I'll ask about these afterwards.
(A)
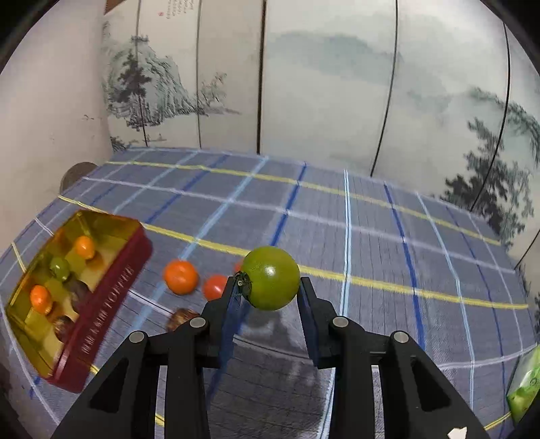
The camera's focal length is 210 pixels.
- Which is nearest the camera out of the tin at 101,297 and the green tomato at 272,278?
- the green tomato
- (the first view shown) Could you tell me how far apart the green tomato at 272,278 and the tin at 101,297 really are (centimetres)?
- about 19.2 centimeters
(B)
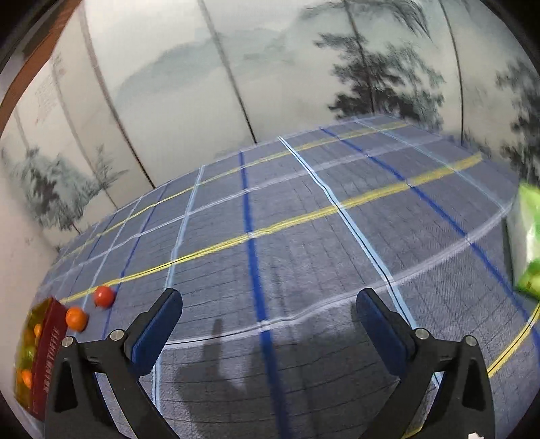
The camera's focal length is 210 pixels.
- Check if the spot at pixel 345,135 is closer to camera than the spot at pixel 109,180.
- yes
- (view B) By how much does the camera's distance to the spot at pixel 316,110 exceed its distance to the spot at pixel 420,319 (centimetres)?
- about 57.6 centimeters
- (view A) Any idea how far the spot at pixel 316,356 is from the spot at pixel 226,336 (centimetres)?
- about 3.6 centimeters
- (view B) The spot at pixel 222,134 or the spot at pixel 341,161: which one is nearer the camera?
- the spot at pixel 341,161
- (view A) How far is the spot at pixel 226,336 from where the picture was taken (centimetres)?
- about 7.2 centimeters
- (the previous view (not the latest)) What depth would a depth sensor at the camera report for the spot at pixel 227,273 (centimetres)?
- about 24.2 centimeters
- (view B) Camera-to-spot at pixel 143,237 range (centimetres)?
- about 32.0 centimeters
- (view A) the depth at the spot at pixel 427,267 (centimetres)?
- about 25.4 centimeters
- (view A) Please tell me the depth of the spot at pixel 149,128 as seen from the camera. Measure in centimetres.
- about 117.3 centimeters
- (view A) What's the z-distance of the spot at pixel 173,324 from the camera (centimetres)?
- about 16.6 centimeters
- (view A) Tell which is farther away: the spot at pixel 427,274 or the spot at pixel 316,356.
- the spot at pixel 427,274
